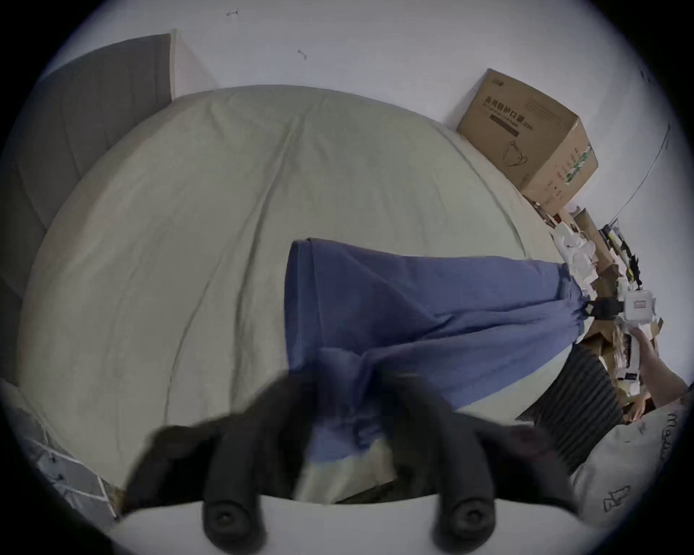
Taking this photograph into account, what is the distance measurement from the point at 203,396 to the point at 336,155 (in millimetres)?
351

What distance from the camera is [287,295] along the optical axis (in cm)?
16.0

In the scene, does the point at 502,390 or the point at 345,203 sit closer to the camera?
the point at 502,390

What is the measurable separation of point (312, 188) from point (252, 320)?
0.175m

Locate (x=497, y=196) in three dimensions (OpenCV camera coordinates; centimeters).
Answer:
(41.8, -22.9, 44.4)

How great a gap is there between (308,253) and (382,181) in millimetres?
191

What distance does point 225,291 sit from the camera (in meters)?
0.148

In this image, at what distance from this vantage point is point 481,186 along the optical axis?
0.430m

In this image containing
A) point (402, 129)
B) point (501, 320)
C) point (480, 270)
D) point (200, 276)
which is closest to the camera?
point (200, 276)

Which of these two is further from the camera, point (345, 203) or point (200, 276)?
point (345, 203)

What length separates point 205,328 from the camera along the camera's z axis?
0.129 m

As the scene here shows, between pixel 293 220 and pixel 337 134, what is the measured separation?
0.277m

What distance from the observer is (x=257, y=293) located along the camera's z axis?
0.509 ft

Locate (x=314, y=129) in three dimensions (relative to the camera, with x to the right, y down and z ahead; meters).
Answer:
(-0.067, -0.300, 0.342)

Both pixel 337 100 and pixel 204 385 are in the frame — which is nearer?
pixel 204 385

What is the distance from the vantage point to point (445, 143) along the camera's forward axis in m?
0.571

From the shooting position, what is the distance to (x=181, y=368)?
0.109m

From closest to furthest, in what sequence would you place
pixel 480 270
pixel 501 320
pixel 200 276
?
pixel 200 276
pixel 501 320
pixel 480 270

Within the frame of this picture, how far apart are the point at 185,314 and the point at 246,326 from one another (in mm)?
54

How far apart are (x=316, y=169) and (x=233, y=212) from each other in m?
0.135

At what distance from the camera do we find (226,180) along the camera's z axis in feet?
0.691

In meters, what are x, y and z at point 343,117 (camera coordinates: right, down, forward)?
(-0.011, -0.424, 0.432)

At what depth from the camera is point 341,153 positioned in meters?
0.305
